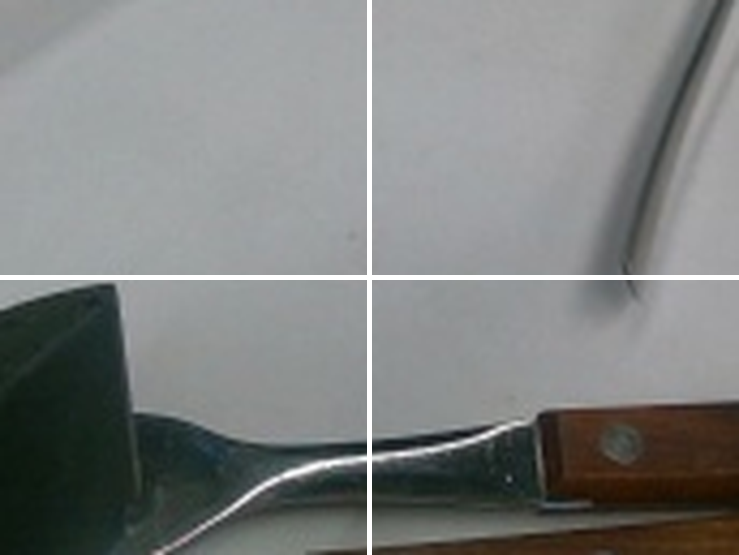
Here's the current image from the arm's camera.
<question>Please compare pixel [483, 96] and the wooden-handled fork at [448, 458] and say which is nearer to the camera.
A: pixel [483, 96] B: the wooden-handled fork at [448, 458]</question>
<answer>B</answer>
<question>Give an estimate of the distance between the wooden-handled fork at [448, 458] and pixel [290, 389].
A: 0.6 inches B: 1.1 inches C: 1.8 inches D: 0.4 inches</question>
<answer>B</answer>
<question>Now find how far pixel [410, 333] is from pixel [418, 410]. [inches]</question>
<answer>0.5 inches.</answer>
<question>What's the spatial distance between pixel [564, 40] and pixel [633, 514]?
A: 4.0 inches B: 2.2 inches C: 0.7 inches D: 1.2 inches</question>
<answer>A</answer>
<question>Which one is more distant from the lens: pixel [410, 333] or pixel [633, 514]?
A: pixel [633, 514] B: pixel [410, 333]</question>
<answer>B</answer>
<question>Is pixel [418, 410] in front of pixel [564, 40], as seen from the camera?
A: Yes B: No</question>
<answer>A</answer>
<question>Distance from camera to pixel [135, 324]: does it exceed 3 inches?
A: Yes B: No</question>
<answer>A</answer>
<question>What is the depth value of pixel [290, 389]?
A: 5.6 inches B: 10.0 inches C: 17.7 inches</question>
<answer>A</answer>
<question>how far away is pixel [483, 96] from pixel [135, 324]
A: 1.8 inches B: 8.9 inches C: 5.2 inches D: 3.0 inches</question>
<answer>D</answer>
